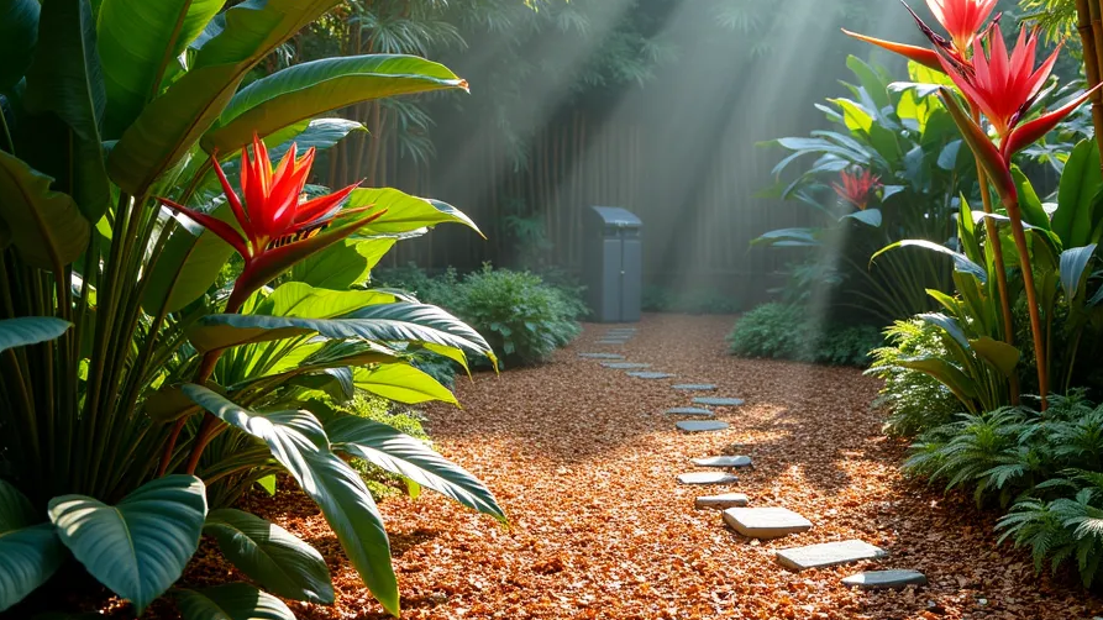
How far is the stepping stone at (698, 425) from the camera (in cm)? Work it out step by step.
Opposite edges: (675, 426), (728, 426)
Physical size ~ 20.3 cm
Size in the image = 728 - 675 = 53 px
Focal length ~ 930 px
Distance from the camera = focal length * physical size / size in the image = 930 * 20.3 / 53 = 356.2 cm
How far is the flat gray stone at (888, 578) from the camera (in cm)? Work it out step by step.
Opposite edges: (842, 582), (925, 576)
Physical size ~ 16.9 cm
Size in the image = sqrt((925 - 842)**2 + (582 - 576)**2) = 83 px
Distance from the camera = focal length * physical size / size in the image = 930 * 16.9 / 83 = 189.4 cm
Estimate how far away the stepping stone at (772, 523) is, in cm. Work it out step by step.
Opposite edges: (725, 523), (811, 523)
Physical size ~ 21.1 cm
Size in the image = 811 - 725 = 86 px
Distance from the camera = focal length * physical size / size in the image = 930 * 21.1 / 86 = 228.2 cm
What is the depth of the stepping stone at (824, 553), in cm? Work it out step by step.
Opposite edges: (778, 561), (881, 548)
Physical size ~ 23.0 cm
Size in the image = sqrt((881 - 778)**2 + (561 - 548)**2) = 104 px
Distance from the camera = focal length * physical size / size in the image = 930 * 23.0 / 104 = 205.7 cm
